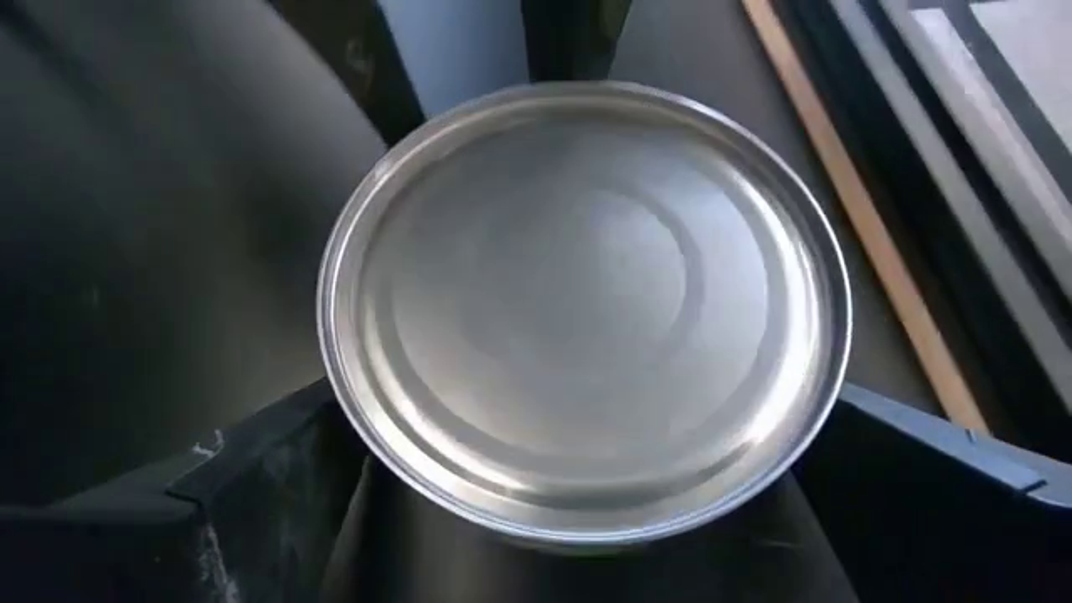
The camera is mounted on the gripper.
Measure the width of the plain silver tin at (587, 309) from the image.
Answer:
about 8.6 centimeters
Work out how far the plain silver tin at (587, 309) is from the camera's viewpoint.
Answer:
about 9.1 centimeters
